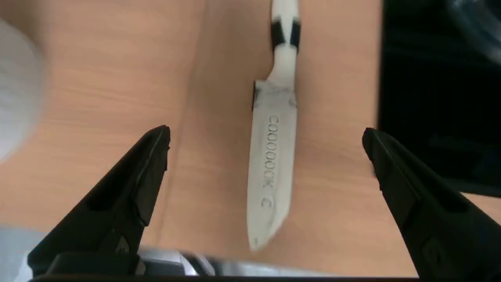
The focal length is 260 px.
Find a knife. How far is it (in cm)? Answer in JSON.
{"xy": [274, 106], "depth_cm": 26.5}
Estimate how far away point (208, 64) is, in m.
0.29
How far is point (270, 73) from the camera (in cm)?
29.0
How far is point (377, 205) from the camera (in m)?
0.26
